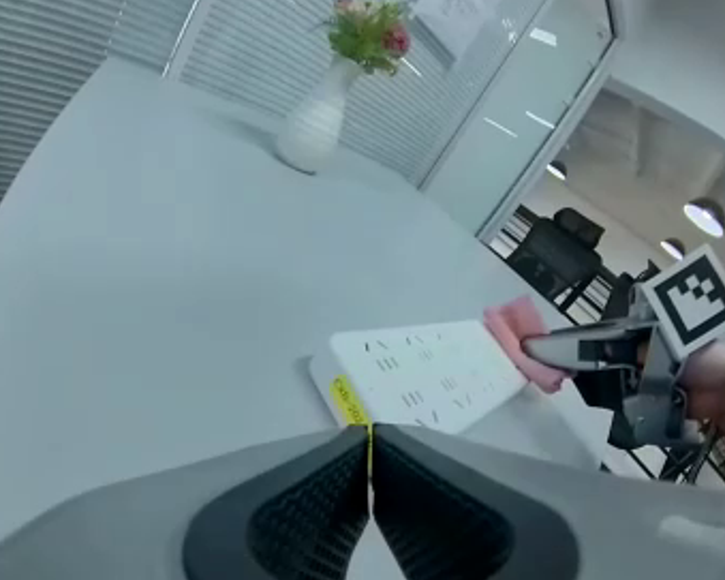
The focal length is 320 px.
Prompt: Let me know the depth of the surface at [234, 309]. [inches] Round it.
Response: 8 in

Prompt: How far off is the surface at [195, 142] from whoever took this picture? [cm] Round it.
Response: 39 cm

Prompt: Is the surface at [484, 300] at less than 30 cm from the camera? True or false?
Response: False

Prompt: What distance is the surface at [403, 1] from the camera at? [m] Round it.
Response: 0.80 m

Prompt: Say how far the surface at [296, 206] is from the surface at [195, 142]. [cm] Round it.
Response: 17 cm

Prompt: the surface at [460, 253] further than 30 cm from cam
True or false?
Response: True

